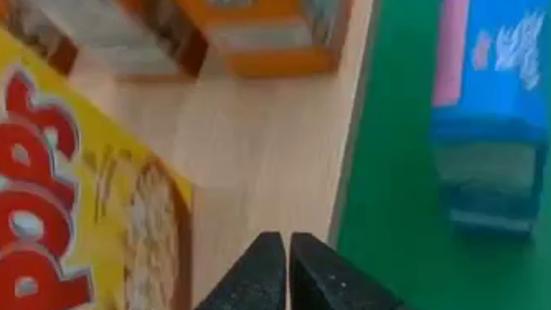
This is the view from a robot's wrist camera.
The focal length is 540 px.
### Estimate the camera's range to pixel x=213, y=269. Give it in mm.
Approximately 180 millimeters

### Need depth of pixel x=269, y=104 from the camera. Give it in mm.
Approximately 202 millimeters

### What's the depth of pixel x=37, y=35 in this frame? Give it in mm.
Approximately 233 millimeters

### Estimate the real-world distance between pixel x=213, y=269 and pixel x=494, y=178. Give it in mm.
Approximately 121 millimeters

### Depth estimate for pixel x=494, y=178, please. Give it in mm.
Approximately 223 millimeters

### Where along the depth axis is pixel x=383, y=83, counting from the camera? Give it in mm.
Approximately 364 millimeters

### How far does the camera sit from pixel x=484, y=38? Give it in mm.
Approximately 207 millimeters

